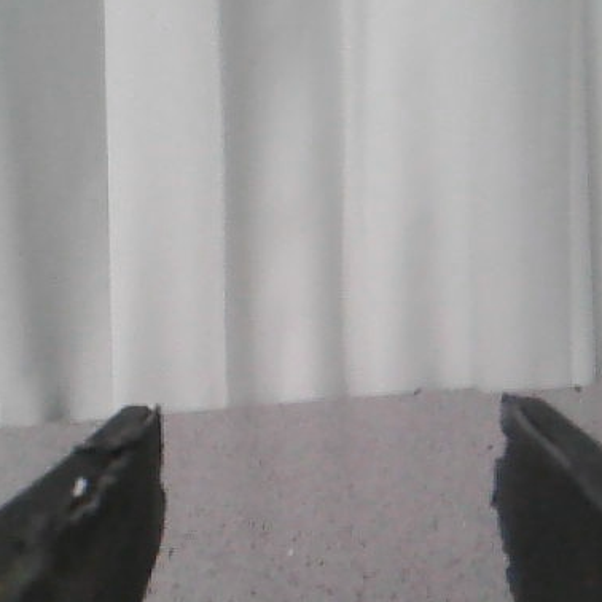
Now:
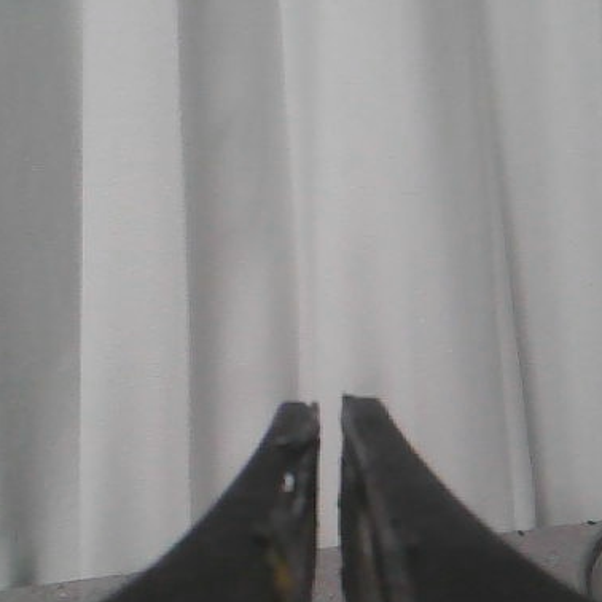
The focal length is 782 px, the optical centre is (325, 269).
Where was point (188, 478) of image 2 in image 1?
[224, 319]
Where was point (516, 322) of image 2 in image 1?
[588, 162]
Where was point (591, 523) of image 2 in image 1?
out of view
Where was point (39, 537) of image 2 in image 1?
[70, 374]
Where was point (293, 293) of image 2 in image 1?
[339, 125]
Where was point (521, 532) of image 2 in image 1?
[578, 388]
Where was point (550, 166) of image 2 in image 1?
out of view
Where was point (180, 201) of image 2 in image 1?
[214, 10]
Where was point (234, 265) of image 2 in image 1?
[275, 89]
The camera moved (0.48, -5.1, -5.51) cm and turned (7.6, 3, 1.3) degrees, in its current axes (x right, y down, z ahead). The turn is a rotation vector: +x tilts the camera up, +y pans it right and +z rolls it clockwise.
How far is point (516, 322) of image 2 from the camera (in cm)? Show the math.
Match in image 1: (588, 162)
Lens distortion: small
Without the rotation = (588, 162) rotated by (-7.6, -3, -1.3) degrees = (540, 262)
Disparity in y = 262 - 322 = -60 px
Pixels from centre = 262 - 269 = -7 px
Depth = (focal length × move down - pixels from centre × move ahead) / disparity = (782 × (-5.1) - (-7) × (-5.51)) / (-60) = (-3988.2 - 38.57) / (-60) = -4026.77 / (-60) = 67.1 cm
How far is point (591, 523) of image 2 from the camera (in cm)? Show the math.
Match in image 1: out of view, so can't triangulate
Depth ≈ 68.2 cm
